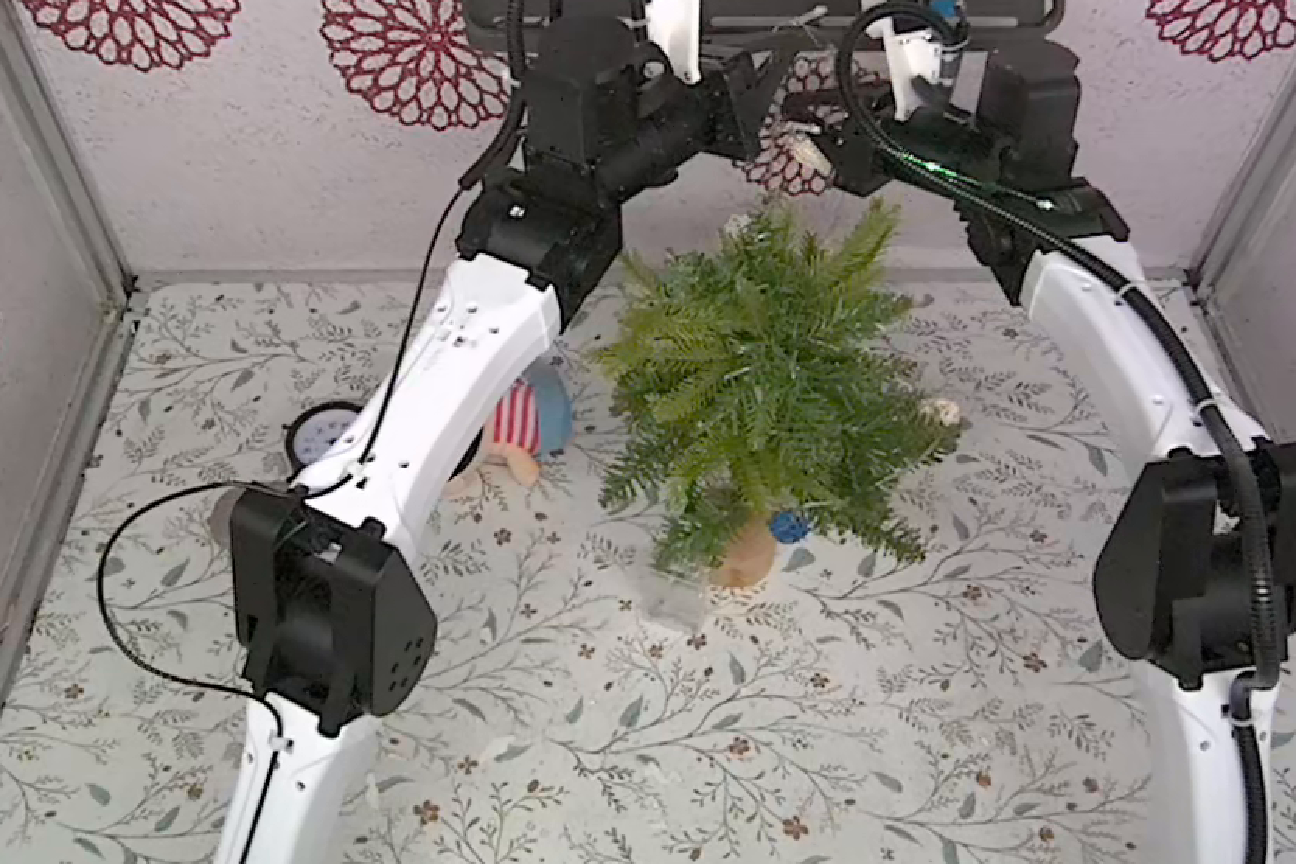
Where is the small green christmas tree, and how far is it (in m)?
(762, 379), 0.764 m
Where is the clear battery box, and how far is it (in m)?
(658, 597), 0.962 m
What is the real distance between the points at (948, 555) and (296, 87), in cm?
74.4
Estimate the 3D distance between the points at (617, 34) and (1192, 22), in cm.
66.9
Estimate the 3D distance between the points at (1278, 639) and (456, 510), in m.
0.660
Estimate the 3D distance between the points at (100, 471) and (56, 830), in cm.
34.3
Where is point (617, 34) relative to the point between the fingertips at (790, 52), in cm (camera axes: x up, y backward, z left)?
-3.1, 14.0, 12.0
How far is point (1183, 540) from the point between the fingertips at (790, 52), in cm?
41.1
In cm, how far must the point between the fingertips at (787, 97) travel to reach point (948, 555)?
42.8
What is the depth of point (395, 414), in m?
0.612
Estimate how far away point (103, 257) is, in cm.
122.2
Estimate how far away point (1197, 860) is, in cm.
64.8
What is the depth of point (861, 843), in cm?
86.7
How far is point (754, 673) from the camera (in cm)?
95.5
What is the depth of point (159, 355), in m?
1.180
